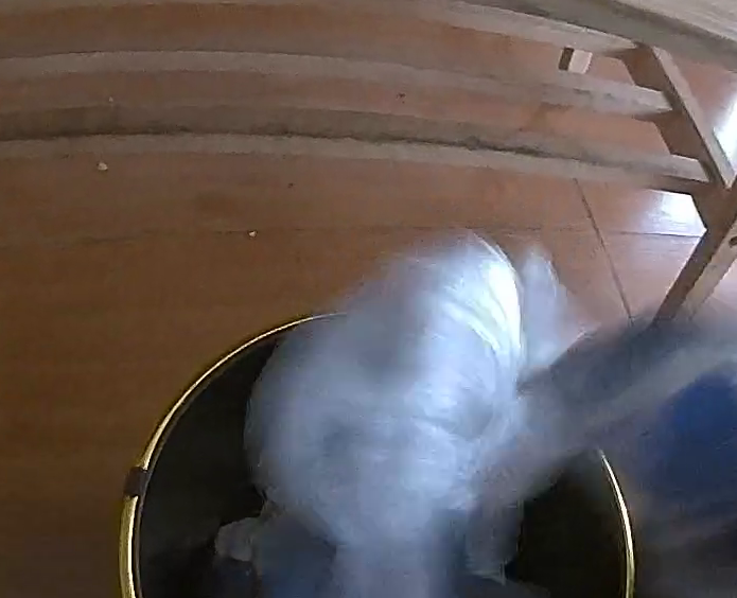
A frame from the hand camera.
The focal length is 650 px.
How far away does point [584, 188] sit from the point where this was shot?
The camera is 80.1 centimeters from point [584, 188].

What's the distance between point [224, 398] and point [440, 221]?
Approximately 45.5 centimeters.

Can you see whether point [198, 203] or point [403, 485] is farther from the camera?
Point [198, 203], I'd say.

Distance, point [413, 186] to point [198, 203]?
It comes to 23.7 centimeters.

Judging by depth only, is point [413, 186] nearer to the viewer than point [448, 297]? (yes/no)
no

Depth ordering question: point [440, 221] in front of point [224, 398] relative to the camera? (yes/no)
no

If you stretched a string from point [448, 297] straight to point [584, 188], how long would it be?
Estimated: 72.3 centimeters.

